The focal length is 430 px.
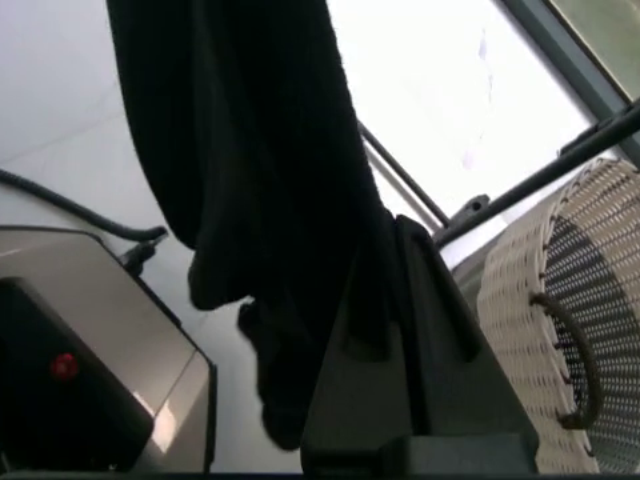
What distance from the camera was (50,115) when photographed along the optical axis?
83.3 cm

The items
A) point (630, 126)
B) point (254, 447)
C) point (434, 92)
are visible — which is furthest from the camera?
point (434, 92)

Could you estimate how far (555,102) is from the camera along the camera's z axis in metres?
1.130

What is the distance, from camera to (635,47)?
106.3 centimetres

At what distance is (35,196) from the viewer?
30.83 inches

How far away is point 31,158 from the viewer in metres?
0.800

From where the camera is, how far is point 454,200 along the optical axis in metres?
0.975

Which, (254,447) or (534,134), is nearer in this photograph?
(254,447)

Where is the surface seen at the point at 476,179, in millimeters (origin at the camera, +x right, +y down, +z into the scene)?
(373, -145, 1001)

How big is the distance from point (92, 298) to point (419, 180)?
0.691m

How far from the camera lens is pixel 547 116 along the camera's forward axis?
1107 mm

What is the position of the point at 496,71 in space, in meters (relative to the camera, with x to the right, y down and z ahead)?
(0.465, -0.445, 1.099)

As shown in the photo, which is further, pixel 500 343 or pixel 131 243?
pixel 131 243

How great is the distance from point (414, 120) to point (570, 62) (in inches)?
20.94

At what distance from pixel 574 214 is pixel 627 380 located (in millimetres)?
303

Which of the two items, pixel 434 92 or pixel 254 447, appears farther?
pixel 434 92

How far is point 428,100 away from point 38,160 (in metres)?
0.815

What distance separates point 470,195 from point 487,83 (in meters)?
0.323

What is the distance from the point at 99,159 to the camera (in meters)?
0.829

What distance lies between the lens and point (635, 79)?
1102 millimetres

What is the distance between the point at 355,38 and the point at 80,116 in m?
0.618

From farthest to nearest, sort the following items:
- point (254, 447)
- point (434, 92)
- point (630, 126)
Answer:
point (434, 92) > point (254, 447) > point (630, 126)

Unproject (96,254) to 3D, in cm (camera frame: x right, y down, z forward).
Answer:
(-27.2, 1.7, 55.0)
